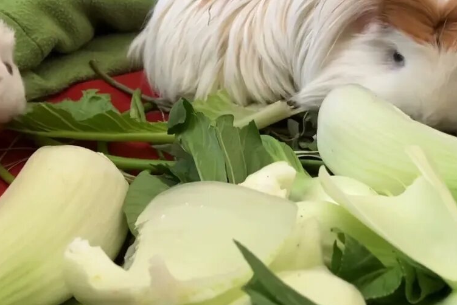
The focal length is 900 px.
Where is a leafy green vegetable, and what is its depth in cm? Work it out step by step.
Pixel: (87, 120)
Edge pixels: (10, 122), (165, 128)
Apparent size = sqrt((165 - 10)^2 + (128 - 122)^2) = 155 px
Actual size: about 9.2 cm
Depth = focal length * actual size / apparent size = 900 * 9.2 / 155 = 53.4 cm
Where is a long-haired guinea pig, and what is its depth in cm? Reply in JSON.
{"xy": [338, 19], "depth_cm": 54.5}
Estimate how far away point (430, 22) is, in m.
0.52
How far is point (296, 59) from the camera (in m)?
0.58
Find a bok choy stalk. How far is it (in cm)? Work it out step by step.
Pixel: (185, 249)
Edge pixels: (71, 291), (296, 209)
Apparent size = sqrt((296 - 71)^2 + (291 - 209)^2) = 239 px
Actual size: about 9.7 cm
Depth = focal length * actual size / apparent size = 900 * 9.7 / 239 = 36.5 cm
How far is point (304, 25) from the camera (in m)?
0.57
